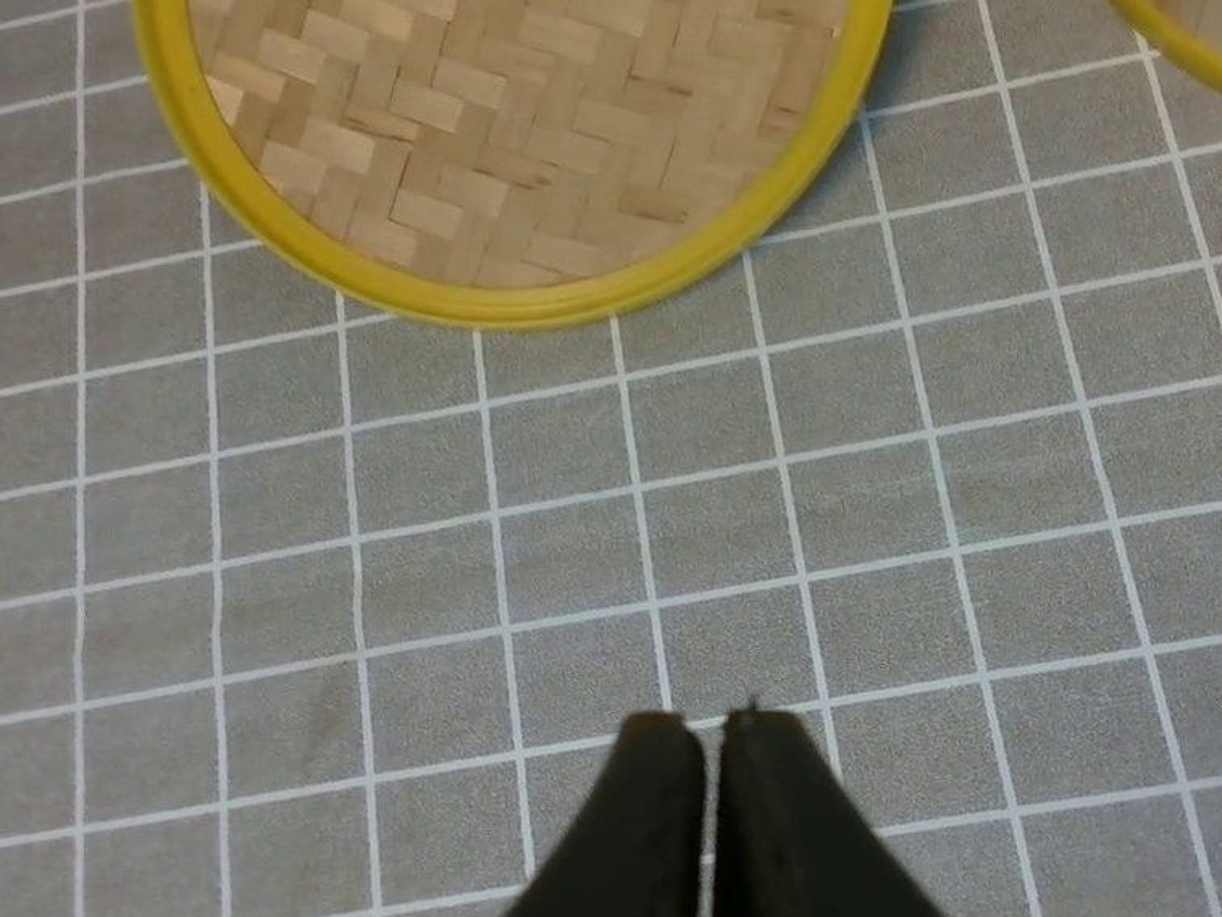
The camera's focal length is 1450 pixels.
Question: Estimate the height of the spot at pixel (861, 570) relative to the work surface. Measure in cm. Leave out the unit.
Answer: 0.0

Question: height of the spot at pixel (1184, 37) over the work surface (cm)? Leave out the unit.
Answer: 1.5

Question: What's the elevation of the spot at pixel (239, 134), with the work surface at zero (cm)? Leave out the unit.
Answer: 2.6

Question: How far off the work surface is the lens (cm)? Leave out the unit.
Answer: 43.7

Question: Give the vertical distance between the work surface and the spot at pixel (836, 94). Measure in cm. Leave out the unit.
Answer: 2.5

